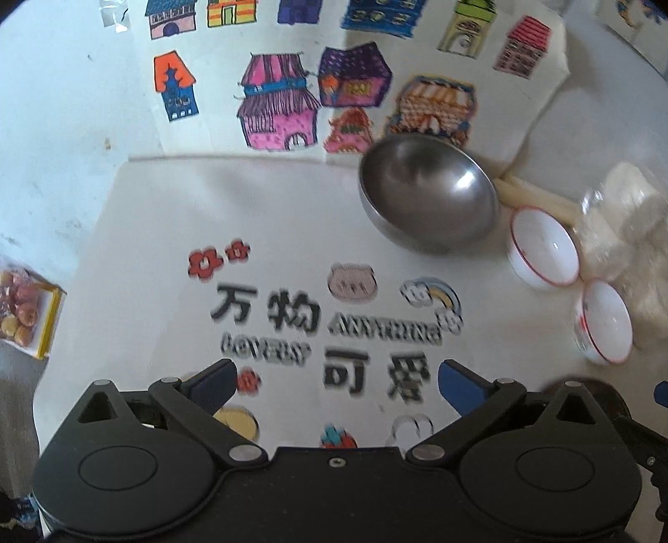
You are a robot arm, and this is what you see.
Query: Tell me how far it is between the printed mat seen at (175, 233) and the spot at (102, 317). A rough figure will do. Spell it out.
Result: One hundred five millimetres.
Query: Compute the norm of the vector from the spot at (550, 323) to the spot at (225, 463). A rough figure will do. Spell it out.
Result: Three hundred six millimetres.
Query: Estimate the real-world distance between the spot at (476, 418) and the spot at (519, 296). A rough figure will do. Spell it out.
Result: Two hundred thirty-eight millimetres.
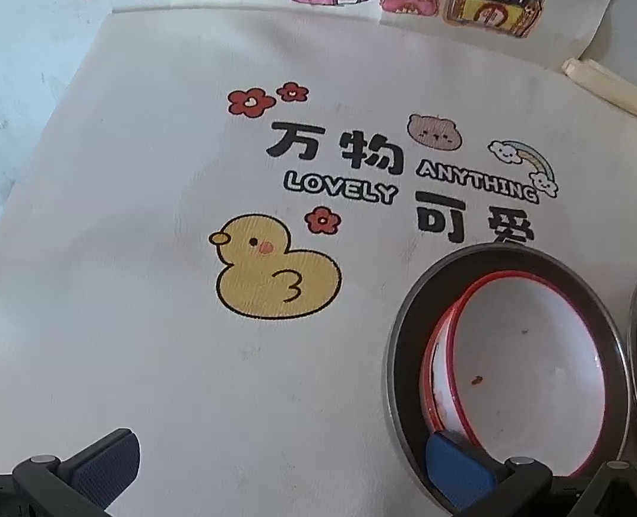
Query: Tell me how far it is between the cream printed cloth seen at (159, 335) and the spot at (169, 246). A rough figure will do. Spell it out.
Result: Fifty-two millimetres.
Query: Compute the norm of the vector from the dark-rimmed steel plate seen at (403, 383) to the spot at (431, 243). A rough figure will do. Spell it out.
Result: One hundred fourteen millimetres.
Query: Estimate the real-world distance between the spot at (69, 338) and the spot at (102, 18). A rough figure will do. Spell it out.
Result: Three hundred twenty-five millimetres.
